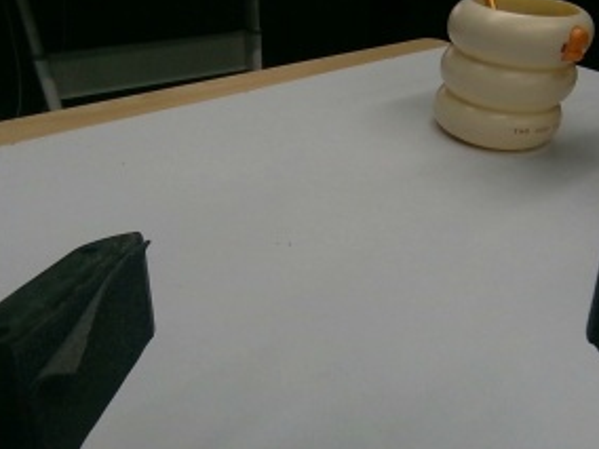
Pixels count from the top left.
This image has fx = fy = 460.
The direct distance between the cup located at (515, 72) and pixel (167, 313) works out to 278 mm.
The distance between the camera and the cup located at (515, 72) comes out to 315 mm.
Pixel (509, 199) is farther from the camera than pixel (256, 247) by 43 mm.
The straight-line distance between pixel (568, 110) and pixel (507, 104) is 148 mm.
The range from the camera to pixel (167, 313) is 220 mm.
